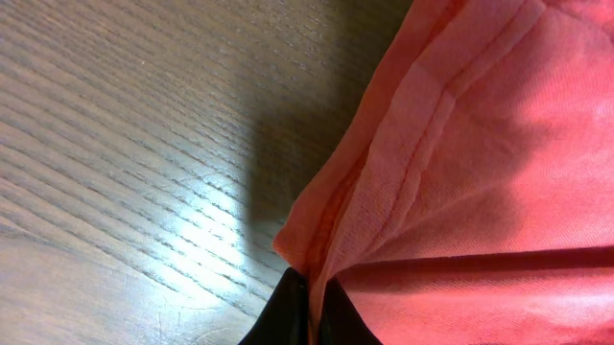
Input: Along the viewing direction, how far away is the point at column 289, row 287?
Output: 7.8 centimetres
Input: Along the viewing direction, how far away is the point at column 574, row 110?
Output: 12.4 centimetres
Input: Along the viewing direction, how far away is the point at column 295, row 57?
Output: 12.2 centimetres
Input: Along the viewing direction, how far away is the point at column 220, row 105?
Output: 12.3 centimetres
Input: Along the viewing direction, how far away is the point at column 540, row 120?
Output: 12.3 centimetres
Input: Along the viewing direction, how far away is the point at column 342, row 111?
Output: 12.6 centimetres
